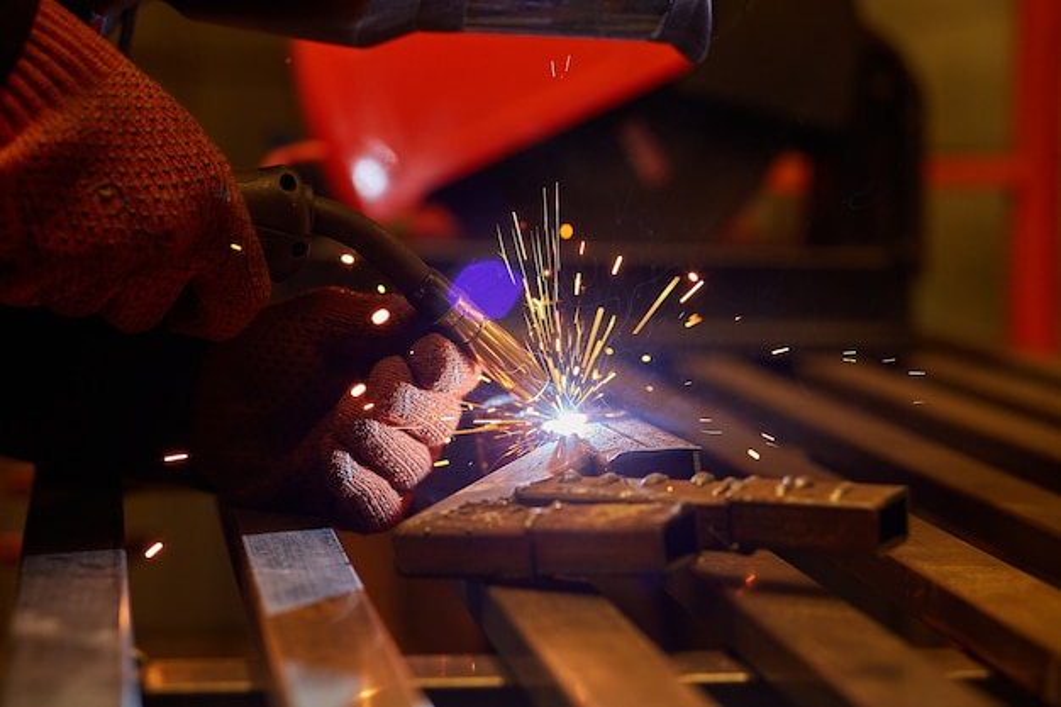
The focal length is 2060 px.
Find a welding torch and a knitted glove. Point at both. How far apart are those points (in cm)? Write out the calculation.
Welding torch: pixel (392, 258), depth ≈ 102.5 cm
Knitted glove: pixel (331, 407), depth ≈ 103.1 cm
Difference in the image plane ≈ 8.1 cm
Depth difference = 103.1 − 102.5 = 0.6 cm
Straight-line distance = √(difference in the image plane² + depth difference²) = √(8.1² + 0.6²) = 8.1 cm
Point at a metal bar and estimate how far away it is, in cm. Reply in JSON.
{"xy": [749, 509], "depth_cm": 86.8}
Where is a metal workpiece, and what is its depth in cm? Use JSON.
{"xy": [633, 516], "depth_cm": 84.7}
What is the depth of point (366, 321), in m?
1.024
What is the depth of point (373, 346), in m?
1.027
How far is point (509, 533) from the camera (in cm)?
86.1
